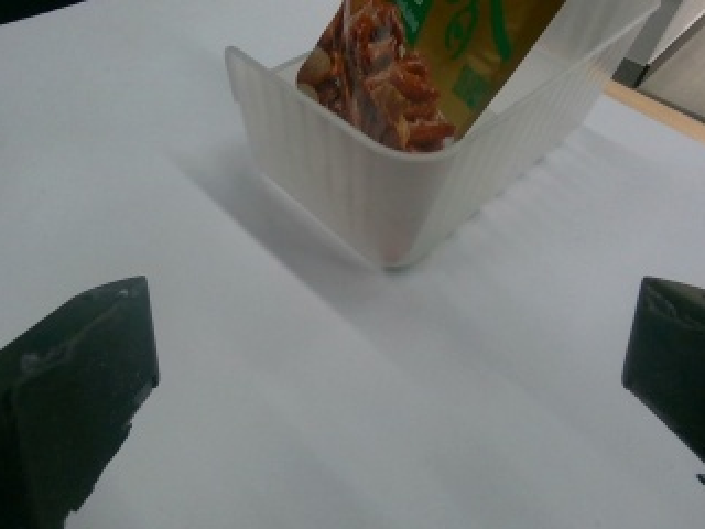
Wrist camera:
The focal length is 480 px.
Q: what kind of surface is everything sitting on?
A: a plain white tabletop or sheet
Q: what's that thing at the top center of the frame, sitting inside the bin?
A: It's a food packet in green, gold and reddish-brown.
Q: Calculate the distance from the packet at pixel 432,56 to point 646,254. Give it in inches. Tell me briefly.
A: About 7.1 inches apart.
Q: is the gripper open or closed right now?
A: The gripper is open, with its two fingers wide apart.
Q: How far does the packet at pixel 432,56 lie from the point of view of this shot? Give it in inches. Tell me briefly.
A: The camera is 8.1 inches from the packet at pixel 432,56.
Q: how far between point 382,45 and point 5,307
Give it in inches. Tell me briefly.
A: I'd say 9.2 inches.
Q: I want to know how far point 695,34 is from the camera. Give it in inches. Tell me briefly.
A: It's roughly 70.0 inches from the lens.
